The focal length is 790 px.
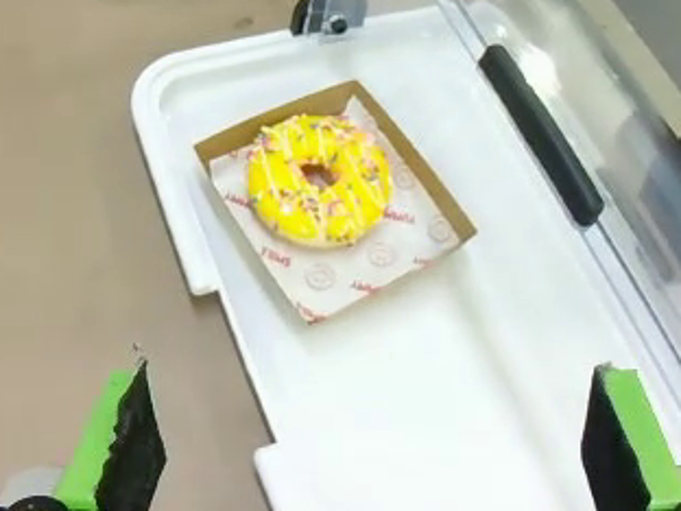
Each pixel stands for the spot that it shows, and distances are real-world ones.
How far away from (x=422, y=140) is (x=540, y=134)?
229mm

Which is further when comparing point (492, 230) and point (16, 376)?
point (492, 230)

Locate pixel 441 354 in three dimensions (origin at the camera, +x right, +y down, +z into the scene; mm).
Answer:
(62, 62, 481)

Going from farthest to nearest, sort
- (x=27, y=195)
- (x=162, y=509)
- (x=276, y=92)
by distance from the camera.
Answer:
(x=276, y=92) > (x=27, y=195) > (x=162, y=509)

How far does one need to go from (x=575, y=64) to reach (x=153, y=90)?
28.2 cm

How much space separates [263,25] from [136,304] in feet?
0.82

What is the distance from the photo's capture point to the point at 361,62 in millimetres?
573

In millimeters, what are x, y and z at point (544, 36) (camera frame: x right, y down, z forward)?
(106, -112, 389)

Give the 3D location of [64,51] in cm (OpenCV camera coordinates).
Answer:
(-20.8, -15.0, 55.4)

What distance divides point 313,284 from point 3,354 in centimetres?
19.5

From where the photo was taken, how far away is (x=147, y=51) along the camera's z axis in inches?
22.32

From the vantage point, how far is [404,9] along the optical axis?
58.1 cm

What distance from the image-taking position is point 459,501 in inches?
17.26

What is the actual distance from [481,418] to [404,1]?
0.31 metres

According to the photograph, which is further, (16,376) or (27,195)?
(27,195)

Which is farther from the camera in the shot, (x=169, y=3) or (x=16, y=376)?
(x=169, y=3)

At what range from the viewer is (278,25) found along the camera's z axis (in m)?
0.60

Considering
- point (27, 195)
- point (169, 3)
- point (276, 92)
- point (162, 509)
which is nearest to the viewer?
point (162, 509)

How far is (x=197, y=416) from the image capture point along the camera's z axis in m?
0.45

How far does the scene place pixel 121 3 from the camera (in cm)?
58.4

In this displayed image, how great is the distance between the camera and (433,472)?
444mm

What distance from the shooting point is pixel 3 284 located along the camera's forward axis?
466 mm

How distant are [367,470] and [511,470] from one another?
8.7 centimetres
